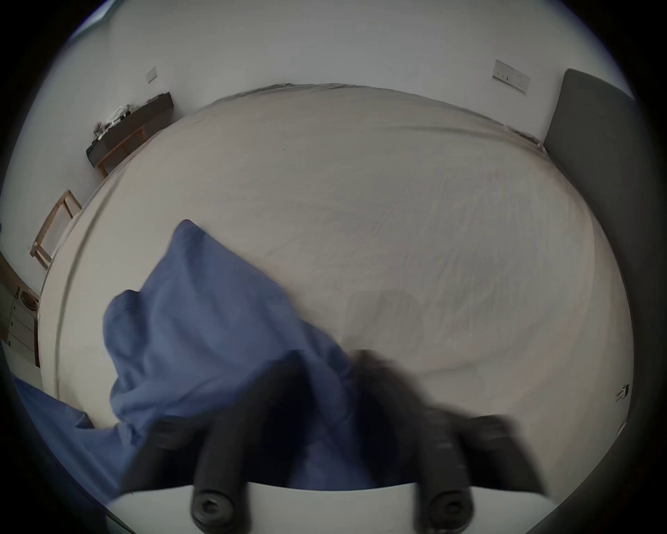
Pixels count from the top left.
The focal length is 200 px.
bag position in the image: no bag visible
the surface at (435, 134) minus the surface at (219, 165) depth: 5 centimeters
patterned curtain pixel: not visible
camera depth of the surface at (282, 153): 25 centimeters
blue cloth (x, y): (203, 318)
